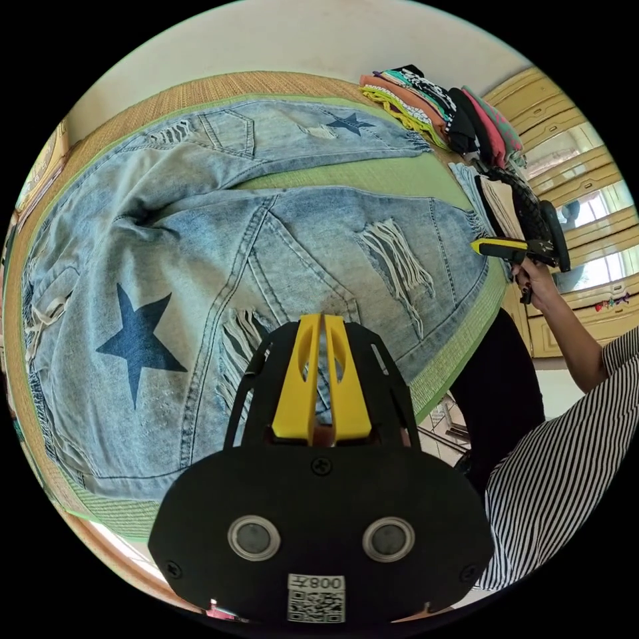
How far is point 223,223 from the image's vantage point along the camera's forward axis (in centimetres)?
16.2

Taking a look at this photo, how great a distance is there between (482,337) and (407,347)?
0.705ft

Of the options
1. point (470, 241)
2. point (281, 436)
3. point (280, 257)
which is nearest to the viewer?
point (281, 436)

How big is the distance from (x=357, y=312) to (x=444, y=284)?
17.5cm

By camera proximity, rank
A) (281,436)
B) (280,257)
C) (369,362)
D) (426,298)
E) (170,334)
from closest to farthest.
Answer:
(281,436), (369,362), (170,334), (280,257), (426,298)

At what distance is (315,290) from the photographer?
0.618 ft

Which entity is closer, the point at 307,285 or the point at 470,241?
the point at 307,285

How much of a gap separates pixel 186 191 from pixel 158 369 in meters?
0.183

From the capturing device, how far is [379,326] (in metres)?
0.204

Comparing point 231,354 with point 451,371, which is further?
point 451,371

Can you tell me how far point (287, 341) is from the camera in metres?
0.100

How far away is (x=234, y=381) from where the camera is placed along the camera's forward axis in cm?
15.0

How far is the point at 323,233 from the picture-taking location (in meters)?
0.200

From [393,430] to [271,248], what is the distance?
0.185 metres

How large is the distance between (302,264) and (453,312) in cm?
23.9

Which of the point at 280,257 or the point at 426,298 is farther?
the point at 426,298

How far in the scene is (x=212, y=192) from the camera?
0.154m

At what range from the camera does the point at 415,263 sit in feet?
0.784

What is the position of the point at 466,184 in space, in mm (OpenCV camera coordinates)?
(433, -430, 366)

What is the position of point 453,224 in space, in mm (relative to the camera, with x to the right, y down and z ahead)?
(269, -210, 298)

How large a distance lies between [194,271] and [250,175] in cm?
13.7

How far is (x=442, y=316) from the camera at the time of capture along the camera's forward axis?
243mm

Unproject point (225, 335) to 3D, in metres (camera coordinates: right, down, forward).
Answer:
(-0.086, 0.008, 0.153)
